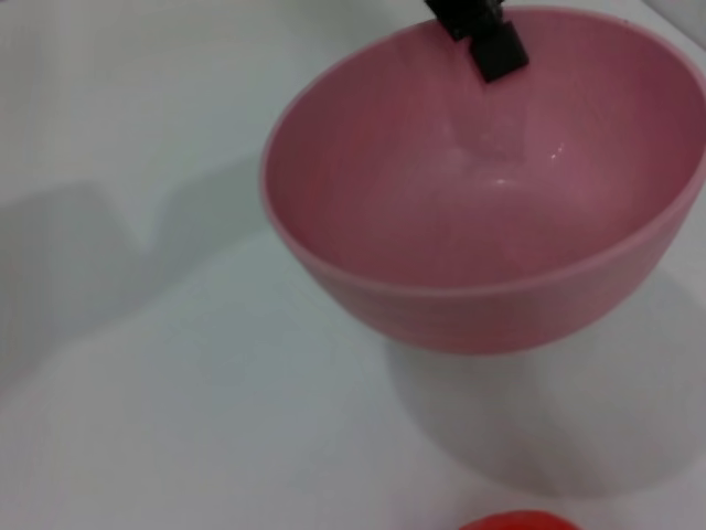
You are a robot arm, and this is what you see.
Prompt: I'm trying to tell which is farther from the camera, the spot at (256, 127) or the spot at (226, 436).
Response: spot at (256, 127)

Prompt: is the spot at (143, 420) closer than 0.24 m to the camera
Answer yes or no.
Response: no

Prompt: What is the depth value of the spot at (395, 374) (metres)? Just the number.
Response: 0.318

Prompt: Along the viewing direction, how far away is the spot at (189, 432) (metres)? Just the number.
Response: 0.308

Prompt: Report the depth value at the spot at (403, 509). In metres, please. Just the number.
Response: 0.275

Prompt: How distant is the spot at (256, 413) from the spot at (395, 374) (metres)? Just the number.
Response: 0.067

